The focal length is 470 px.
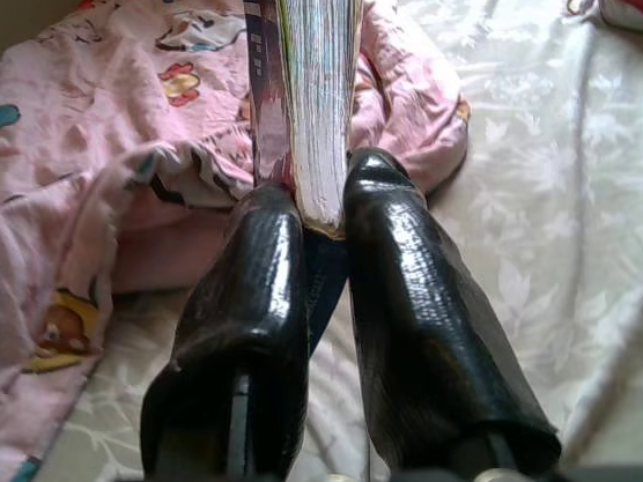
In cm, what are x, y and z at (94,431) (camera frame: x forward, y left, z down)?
(30.2, 14.9, 12.5)

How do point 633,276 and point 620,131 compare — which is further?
point 620,131

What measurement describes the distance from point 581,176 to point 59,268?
483 millimetres

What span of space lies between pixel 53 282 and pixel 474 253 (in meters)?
0.34

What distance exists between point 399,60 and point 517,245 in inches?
11.51

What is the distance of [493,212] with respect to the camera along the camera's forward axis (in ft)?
1.44

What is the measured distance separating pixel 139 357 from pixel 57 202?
14.2 cm

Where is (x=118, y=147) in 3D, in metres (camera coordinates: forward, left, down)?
(0.543, 0.245, -0.112)

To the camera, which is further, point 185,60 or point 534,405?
point 185,60

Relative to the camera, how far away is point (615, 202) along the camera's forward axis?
0.44 m

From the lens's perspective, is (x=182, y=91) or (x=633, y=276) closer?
(x=633, y=276)

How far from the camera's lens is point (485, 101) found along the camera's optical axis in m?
0.59

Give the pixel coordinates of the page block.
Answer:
(315,78)

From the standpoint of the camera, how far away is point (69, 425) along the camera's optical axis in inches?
12.02

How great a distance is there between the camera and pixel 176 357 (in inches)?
2.71

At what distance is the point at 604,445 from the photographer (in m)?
0.29

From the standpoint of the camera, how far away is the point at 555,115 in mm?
550

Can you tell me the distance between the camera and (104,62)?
0.72m
